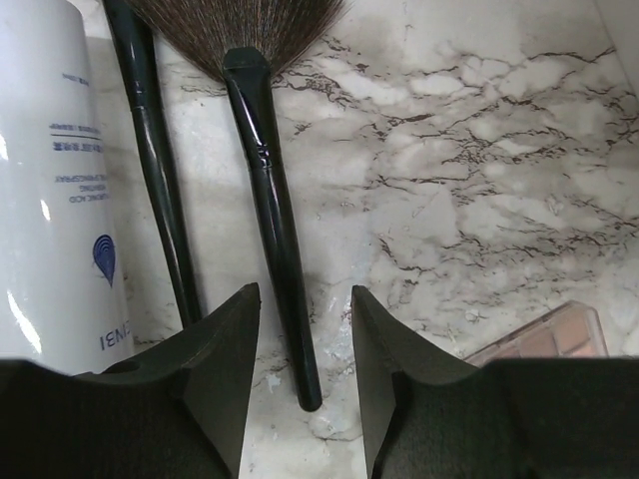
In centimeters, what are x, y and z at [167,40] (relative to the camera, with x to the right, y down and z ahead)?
(-5.7, -7.5, 14.2)

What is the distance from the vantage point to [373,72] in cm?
16.4

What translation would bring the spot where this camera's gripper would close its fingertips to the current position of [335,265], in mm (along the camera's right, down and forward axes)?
(13, -9, 25)

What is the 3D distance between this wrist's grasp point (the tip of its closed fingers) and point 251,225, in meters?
0.038

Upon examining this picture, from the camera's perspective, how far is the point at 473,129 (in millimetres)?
178

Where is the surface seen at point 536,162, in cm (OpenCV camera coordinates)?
(10.4, -4.0, 18.8)

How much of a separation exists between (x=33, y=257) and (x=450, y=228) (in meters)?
0.161

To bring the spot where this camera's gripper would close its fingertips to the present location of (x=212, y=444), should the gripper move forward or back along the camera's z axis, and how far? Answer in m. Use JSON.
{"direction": "back", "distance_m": 0.067}

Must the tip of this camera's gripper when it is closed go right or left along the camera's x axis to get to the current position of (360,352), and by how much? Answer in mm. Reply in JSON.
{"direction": "right", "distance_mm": 18}

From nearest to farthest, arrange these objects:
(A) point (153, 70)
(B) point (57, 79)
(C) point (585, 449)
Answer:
1. (C) point (585, 449)
2. (B) point (57, 79)
3. (A) point (153, 70)

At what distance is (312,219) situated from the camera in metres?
0.169

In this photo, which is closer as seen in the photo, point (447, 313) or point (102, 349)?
point (102, 349)

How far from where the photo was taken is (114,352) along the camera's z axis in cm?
12.9

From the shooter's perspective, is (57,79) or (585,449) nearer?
(585,449)

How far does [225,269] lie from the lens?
164mm

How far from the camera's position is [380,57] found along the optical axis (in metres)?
0.164

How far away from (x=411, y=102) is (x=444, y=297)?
92 mm

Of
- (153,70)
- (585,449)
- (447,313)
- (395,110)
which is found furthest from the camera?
(447,313)

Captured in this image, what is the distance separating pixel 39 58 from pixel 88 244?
5.4 centimetres

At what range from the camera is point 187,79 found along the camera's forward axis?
14.9 cm

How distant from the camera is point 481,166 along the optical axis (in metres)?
0.182

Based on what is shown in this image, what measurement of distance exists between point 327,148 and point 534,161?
0.103 meters

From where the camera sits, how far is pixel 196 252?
160mm

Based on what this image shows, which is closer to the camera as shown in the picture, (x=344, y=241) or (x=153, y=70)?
(x=153, y=70)

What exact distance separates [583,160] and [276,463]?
0.211 metres

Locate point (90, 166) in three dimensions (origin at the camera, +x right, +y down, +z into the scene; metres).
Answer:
(-0.072, -0.024, 0.121)

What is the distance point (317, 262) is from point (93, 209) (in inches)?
3.46
